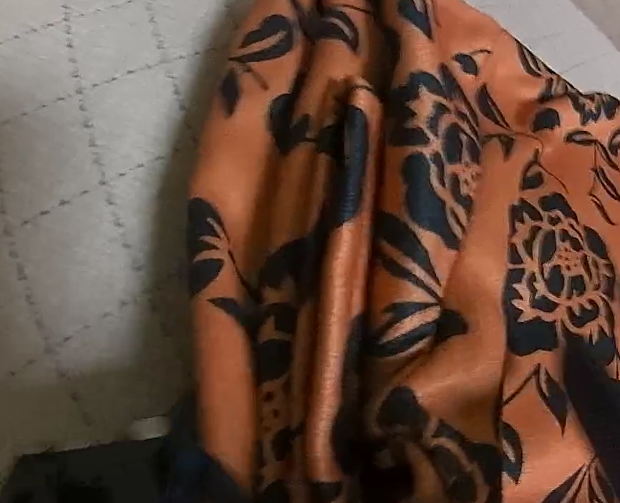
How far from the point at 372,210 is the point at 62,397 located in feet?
0.317

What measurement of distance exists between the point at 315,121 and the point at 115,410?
0.096 meters

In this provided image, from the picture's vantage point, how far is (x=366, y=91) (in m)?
0.110

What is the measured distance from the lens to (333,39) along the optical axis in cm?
12.6

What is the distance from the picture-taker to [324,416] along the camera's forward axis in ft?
0.266

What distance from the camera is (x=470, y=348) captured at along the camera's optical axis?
93 millimetres

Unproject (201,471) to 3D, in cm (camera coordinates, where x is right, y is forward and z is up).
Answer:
(-2.4, 7.9, -4.4)

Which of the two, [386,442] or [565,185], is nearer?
[386,442]

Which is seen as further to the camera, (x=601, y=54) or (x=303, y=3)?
(x=601, y=54)

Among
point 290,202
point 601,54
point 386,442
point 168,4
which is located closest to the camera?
point 386,442

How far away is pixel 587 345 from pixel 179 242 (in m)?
0.136

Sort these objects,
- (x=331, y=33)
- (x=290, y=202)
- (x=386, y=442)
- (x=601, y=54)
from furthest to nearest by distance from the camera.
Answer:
(x=601, y=54), (x=331, y=33), (x=290, y=202), (x=386, y=442)

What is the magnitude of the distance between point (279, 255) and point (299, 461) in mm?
46

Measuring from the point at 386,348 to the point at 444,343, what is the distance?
14 millimetres

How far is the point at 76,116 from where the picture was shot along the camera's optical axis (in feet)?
0.406

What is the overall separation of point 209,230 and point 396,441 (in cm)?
6.3

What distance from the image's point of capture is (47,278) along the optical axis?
108 millimetres

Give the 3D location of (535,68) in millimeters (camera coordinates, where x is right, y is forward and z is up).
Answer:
(107, 179, 90)

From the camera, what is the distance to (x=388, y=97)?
114 millimetres

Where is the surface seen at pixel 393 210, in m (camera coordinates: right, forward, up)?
(0.019, 0.100, 0.010)

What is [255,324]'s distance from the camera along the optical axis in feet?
0.329

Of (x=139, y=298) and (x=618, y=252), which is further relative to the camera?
(x=618, y=252)

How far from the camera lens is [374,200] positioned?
10.3 cm
